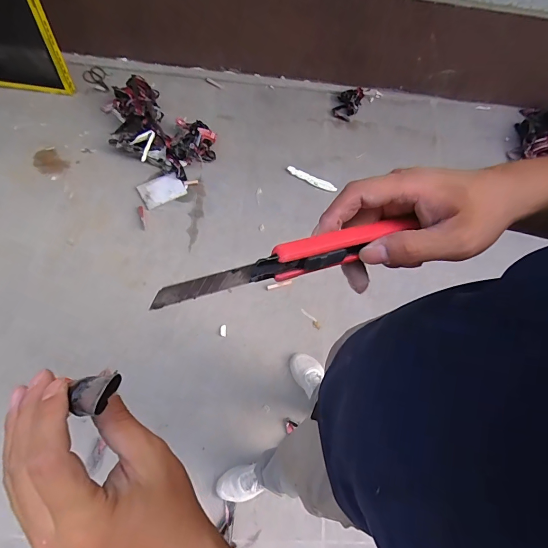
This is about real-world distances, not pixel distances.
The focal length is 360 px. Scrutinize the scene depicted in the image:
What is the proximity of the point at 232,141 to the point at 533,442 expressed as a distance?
1727mm

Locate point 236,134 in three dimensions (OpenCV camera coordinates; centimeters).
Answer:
(-18.5, -69.8, 174.8)

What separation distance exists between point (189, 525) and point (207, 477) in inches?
46.61

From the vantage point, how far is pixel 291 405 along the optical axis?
53.39 inches

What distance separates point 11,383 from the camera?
1.303m

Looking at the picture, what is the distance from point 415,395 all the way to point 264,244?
1.194 metres

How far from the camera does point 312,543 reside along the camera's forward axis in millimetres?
1240

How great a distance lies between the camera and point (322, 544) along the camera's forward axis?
1237 mm

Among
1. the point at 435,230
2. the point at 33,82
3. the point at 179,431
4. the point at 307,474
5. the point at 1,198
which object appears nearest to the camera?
the point at 435,230

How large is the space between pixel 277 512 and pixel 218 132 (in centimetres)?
161.4

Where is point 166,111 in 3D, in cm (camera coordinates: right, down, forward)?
(-52.7, -80.2, 173.5)

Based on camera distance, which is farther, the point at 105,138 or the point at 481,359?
the point at 105,138

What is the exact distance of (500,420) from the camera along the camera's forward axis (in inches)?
9.13

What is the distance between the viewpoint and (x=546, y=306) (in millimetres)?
228

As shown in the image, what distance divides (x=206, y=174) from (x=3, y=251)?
92.6 centimetres

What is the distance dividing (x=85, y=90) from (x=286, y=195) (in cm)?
114.2

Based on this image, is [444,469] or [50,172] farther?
[50,172]

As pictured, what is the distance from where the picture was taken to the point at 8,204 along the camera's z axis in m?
1.589

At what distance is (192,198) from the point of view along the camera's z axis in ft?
5.330

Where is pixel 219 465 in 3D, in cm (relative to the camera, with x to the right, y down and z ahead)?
(-19.1, 67.5, 129.4)

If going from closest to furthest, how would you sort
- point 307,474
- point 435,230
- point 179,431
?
point 435,230
point 307,474
point 179,431

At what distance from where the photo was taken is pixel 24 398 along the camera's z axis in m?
0.232

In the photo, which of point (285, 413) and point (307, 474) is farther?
point (285, 413)
